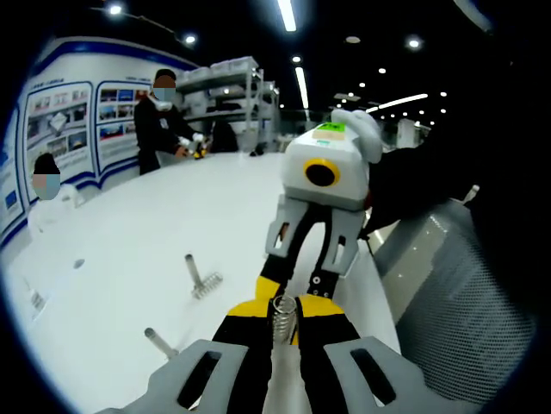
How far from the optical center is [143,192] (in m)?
0.61

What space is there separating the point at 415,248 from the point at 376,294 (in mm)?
101

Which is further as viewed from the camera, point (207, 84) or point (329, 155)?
point (207, 84)

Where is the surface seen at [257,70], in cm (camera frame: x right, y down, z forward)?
(-32.0, -204.6, 206.1)

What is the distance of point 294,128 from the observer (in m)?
5.32

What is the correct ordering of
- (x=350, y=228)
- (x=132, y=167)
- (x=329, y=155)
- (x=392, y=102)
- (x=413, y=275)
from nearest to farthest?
(x=329, y=155) → (x=350, y=228) → (x=413, y=275) → (x=132, y=167) → (x=392, y=102)

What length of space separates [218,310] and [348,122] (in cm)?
24.9

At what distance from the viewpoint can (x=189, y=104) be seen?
2.07 m

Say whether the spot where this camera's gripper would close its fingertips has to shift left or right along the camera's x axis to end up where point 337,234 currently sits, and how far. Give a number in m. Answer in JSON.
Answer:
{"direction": "right", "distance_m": 0.045}

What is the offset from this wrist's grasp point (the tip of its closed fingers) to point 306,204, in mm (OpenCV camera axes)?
(22, -65, 56)

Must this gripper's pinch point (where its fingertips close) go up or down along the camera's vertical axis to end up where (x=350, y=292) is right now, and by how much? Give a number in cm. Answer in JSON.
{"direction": "down", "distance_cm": 5.7}

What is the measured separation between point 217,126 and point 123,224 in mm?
2096

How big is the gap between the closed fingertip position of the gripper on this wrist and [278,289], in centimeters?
2.9

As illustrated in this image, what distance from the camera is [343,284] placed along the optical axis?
0.24m

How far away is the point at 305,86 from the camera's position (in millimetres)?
4463

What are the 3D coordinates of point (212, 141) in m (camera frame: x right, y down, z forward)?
(-0.889, -0.926, 2.163)

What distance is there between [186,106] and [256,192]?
2431 mm

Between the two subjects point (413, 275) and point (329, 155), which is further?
point (413, 275)

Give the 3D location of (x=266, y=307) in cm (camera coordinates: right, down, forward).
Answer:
(-0.8, 5.4, 9.3)

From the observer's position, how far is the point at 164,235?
0.34 meters

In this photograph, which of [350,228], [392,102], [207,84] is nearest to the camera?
[350,228]

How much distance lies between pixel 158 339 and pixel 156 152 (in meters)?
1.41

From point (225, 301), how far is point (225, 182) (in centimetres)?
56.7

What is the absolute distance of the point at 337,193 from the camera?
5.64 inches

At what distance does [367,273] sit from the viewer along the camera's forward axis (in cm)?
26.1

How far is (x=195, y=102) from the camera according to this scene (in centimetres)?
206.0

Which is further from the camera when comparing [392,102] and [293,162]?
[392,102]
